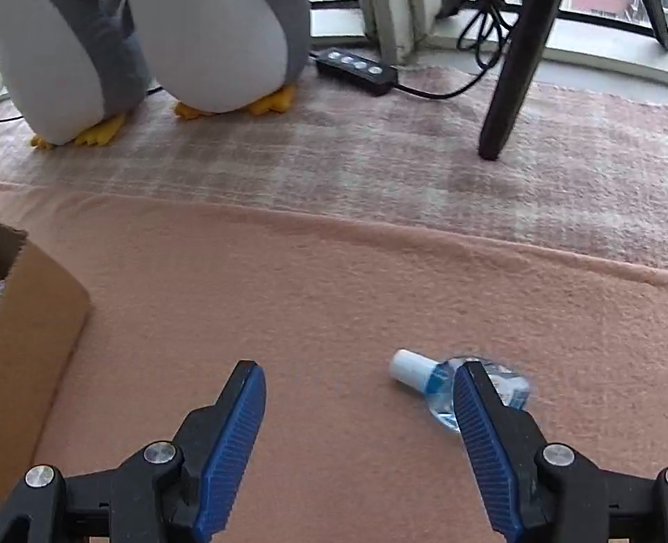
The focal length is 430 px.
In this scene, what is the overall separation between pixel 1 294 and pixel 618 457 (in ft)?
0.945

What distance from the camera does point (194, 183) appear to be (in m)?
0.273

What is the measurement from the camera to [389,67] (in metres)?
0.280

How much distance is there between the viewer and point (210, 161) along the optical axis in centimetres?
28.0

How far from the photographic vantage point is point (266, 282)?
0.712 feet

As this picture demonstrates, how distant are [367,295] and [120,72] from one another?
284 mm

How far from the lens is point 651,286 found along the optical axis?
166mm

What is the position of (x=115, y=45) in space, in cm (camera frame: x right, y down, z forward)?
(-18.5, -18.5, 28.8)

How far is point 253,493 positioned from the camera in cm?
16.4

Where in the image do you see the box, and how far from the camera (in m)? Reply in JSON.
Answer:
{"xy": [7, 332], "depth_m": 0.170}

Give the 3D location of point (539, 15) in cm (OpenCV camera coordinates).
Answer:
(9.9, -12.5, 16.6)

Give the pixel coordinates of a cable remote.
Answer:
(356, 63)

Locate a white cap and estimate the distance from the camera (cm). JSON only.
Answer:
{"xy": [411, 368], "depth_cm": 16.7}

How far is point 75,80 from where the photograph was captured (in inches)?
11.42

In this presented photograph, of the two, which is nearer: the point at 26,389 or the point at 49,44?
the point at 26,389

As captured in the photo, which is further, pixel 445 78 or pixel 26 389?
pixel 445 78

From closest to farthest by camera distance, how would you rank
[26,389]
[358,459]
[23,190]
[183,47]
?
1. [358,459]
2. [26,389]
3. [183,47]
4. [23,190]

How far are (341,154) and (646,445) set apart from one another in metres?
0.226

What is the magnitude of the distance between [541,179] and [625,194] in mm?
52

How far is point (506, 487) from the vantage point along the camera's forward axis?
0.069 metres
